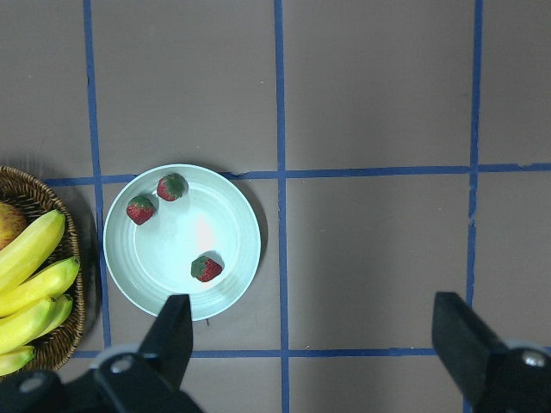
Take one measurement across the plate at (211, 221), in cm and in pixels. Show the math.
Real size ≈ 19.2 cm
Opposite edges: (104, 231), (259, 251)
Size in the image = √((259 − 104)² + (251 − 231)²) = 156 px
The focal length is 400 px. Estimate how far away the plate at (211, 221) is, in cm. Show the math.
Distance = focal length × real size / size in the image = 400 × 19.2 / 156 = 49.2 cm
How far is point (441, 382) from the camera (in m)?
0.525
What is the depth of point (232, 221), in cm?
50.8
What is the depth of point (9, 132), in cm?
51.7
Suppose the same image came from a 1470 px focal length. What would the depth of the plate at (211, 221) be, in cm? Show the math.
Distance = focal length × real size / size in the image = 1470 × 19.2 / 156 = 180.9 cm
